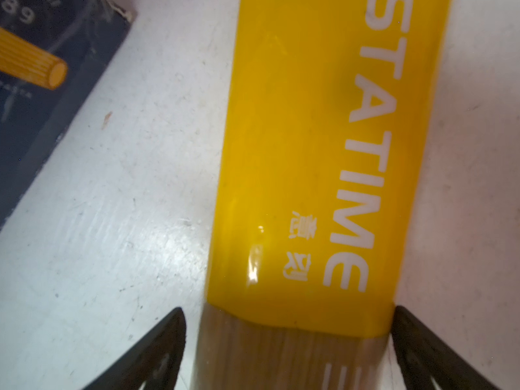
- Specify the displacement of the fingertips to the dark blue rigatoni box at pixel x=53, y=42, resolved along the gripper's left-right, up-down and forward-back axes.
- left: 8.8 cm; up: 9.9 cm; forward: 4.0 cm
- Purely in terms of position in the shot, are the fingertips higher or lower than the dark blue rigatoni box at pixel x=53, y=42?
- lower
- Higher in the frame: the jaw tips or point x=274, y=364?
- the jaw tips
